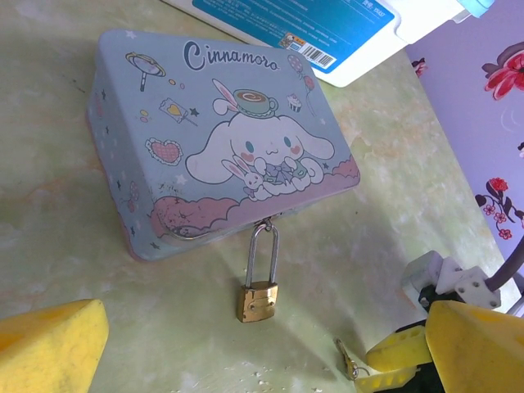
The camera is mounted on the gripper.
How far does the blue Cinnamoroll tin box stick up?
Approximately 7.6 cm
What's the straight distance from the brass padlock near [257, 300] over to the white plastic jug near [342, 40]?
Approximately 29.1 cm
